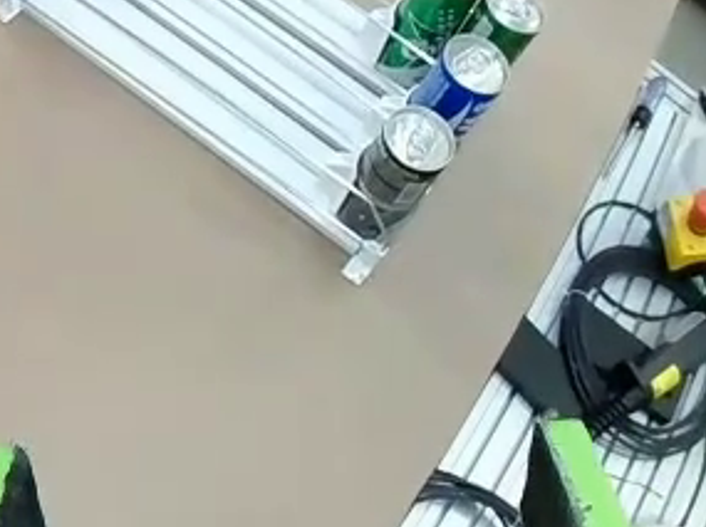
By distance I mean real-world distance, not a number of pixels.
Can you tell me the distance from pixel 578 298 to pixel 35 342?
22.20 inches

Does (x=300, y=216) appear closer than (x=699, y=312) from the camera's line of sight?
Yes

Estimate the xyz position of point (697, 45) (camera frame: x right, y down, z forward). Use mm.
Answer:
(996, -607, 2385)

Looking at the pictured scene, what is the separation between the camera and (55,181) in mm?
647

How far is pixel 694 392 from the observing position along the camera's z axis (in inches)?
36.33

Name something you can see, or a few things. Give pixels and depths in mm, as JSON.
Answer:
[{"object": "rack", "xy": [216, 48], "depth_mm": 738}]

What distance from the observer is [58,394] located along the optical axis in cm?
58.5

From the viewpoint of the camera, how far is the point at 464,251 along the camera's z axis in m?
0.739

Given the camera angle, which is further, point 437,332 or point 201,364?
point 437,332

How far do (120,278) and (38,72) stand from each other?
192 mm

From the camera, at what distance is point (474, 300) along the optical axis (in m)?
0.722

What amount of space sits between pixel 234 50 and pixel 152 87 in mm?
84

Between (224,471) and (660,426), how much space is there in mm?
501

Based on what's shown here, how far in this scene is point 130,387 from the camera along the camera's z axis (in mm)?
603

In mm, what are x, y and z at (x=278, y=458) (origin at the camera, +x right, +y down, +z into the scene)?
(-50, 138, 618)

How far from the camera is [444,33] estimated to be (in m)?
0.711

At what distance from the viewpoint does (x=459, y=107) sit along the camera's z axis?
64.2 centimetres

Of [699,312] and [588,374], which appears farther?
[699,312]
